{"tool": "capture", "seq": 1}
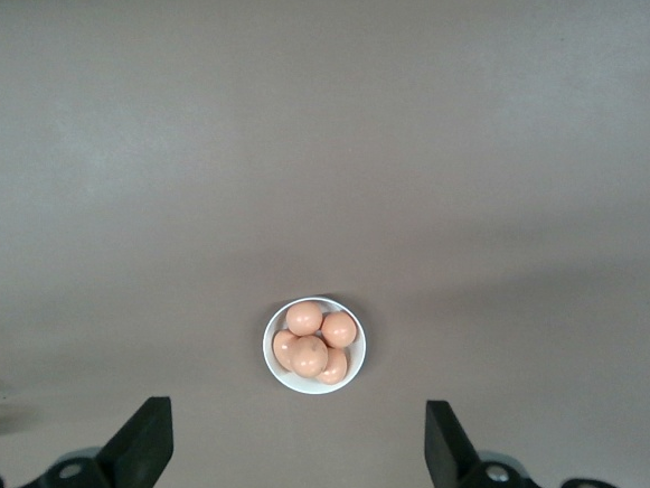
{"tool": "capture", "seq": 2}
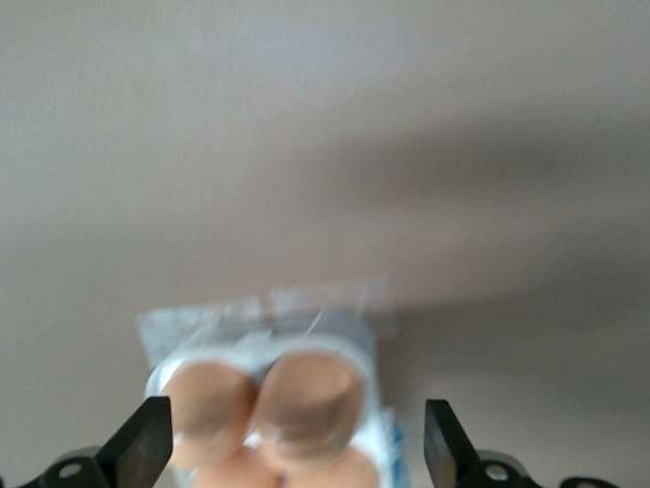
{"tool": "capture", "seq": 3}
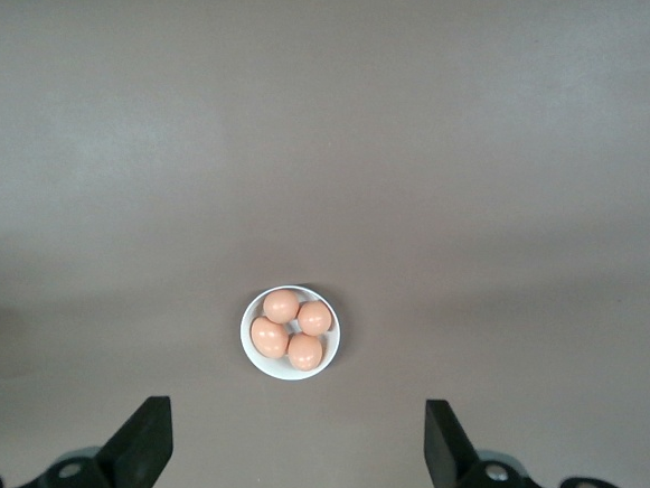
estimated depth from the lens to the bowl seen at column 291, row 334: 53.7 cm.
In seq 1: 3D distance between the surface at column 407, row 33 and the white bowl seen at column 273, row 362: 40.5 cm.
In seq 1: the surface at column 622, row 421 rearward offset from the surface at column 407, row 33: 7.5 cm.
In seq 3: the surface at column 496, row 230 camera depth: 53.3 cm.
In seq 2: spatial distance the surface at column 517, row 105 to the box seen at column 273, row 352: 13.6 cm.
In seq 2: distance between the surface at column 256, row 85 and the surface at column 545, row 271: 14.4 cm.
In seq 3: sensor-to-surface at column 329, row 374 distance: 57.1 cm.
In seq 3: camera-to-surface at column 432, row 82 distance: 50.6 cm.
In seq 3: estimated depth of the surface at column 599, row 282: 54.0 cm.
